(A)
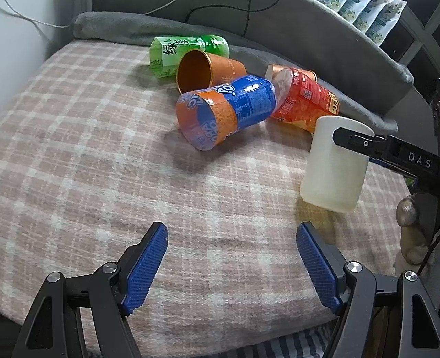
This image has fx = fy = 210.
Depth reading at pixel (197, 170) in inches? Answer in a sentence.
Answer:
By my estimate, pixel (197, 170) is 8.6 inches from the camera.
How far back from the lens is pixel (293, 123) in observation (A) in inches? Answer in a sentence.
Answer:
By my estimate, pixel (293, 123) in observation (A) is 11.7 inches from the camera.
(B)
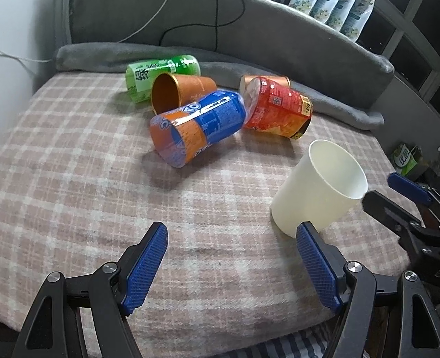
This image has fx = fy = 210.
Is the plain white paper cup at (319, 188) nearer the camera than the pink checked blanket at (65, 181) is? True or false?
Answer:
True.
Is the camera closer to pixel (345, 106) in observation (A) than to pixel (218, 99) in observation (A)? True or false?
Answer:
False.
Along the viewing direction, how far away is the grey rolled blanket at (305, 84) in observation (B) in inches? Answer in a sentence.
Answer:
The grey rolled blanket at (305, 84) in observation (B) has a depth from the camera of 17.6 inches.
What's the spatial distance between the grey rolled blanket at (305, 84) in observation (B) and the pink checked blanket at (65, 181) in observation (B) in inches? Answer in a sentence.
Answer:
The 3D distance between the grey rolled blanket at (305, 84) in observation (B) and the pink checked blanket at (65, 181) in observation (B) comes to 20.2 inches.
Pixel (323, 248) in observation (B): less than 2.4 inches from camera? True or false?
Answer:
False.
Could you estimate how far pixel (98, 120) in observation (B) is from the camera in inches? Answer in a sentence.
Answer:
The image puts pixel (98, 120) in observation (B) at a depth of 10.3 inches.
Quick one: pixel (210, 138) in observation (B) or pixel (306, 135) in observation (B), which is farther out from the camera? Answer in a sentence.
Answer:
In terms of distance to the camera, between pixel (306, 135) in observation (B) and pixel (210, 138) in observation (B) the larger belongs to pixel (306, 135) in observation (B).
